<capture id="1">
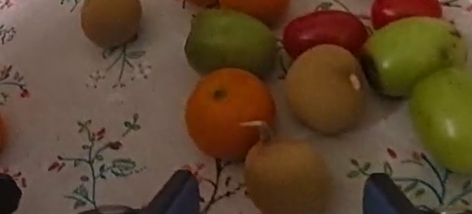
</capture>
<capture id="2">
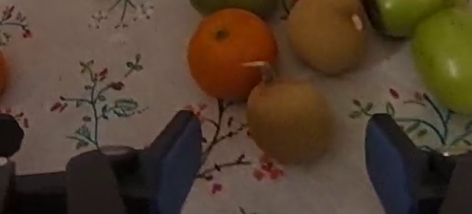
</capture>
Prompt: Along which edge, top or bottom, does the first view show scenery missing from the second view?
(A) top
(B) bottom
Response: A

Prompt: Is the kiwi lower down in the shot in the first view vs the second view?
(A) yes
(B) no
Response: A

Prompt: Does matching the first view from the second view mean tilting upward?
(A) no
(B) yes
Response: B

